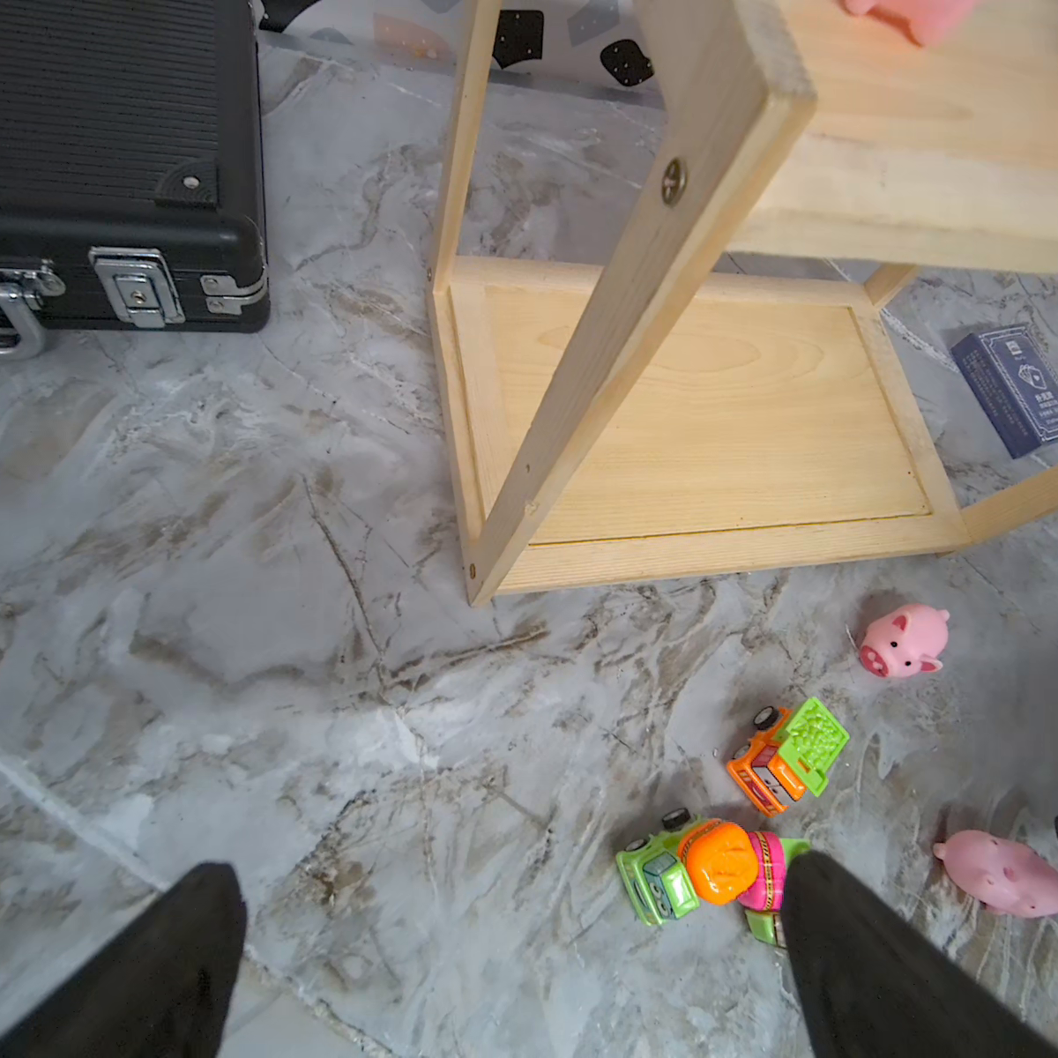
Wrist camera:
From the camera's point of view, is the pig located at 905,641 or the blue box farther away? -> The blue box is the more distant one.
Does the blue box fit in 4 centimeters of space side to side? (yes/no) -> No
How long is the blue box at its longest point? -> I make the blue box about 8.4 centimeters.
